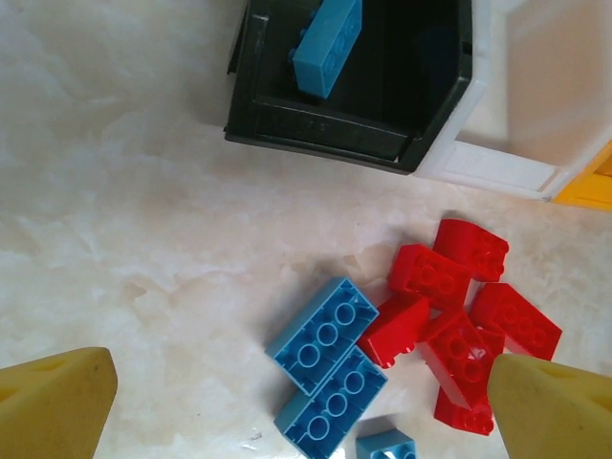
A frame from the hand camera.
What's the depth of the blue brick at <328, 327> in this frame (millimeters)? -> 221 millimeters
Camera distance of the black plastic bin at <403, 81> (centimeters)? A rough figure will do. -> 25 centimeters
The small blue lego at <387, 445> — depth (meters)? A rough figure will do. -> 0.23 meters
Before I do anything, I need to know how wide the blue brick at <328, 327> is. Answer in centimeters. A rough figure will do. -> 4 centimeters
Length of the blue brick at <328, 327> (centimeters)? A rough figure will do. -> 6 centimeters
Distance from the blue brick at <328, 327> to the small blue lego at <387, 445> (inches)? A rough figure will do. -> 3 inches
